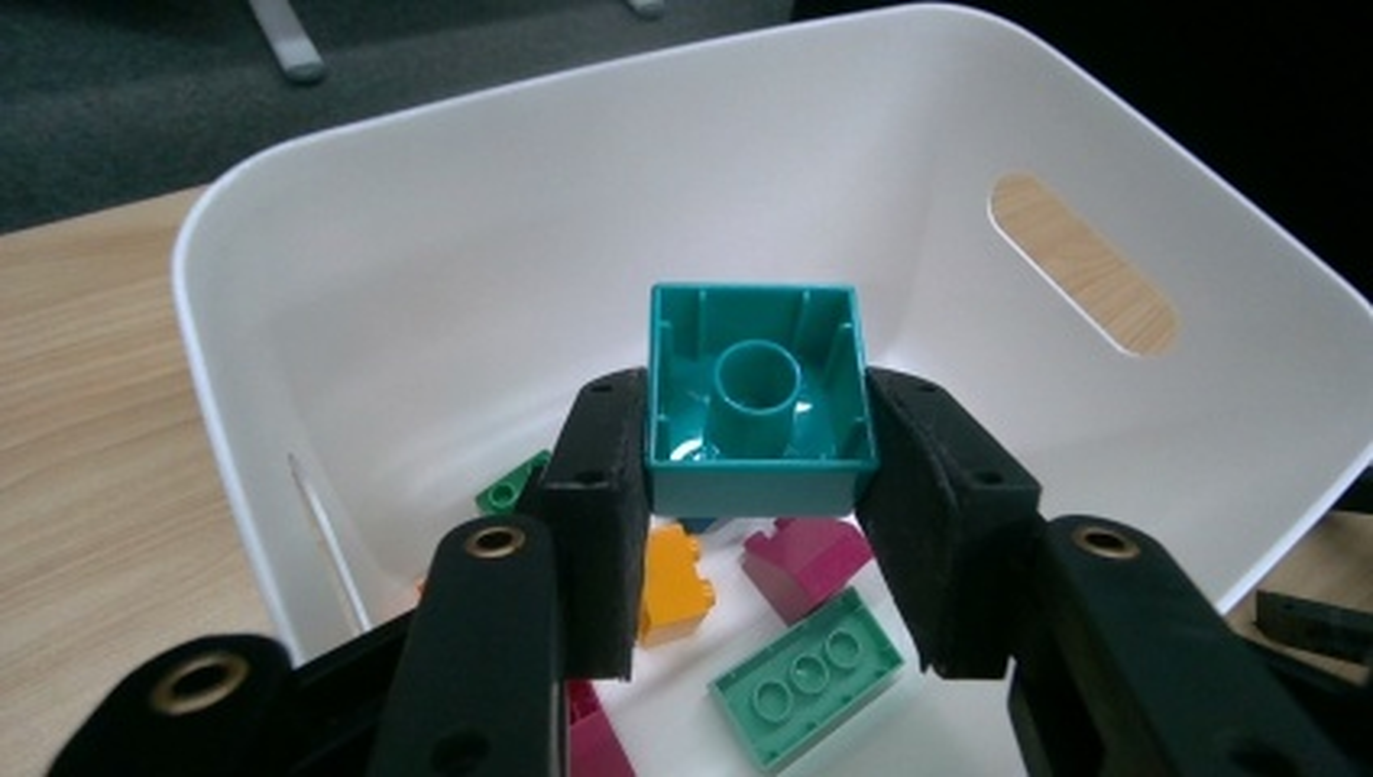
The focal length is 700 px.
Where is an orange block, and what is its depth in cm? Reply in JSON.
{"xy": [675, 584], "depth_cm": 22.0}
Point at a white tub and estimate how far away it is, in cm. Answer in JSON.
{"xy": [403, 244], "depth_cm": 18.9}
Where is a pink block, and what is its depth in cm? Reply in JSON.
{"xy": [804, 568], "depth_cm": 23.7}
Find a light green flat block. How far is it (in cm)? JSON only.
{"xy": [804, 675], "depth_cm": 23.9}
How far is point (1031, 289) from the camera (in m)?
0.268
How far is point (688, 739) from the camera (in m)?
0.232
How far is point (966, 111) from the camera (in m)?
0.258
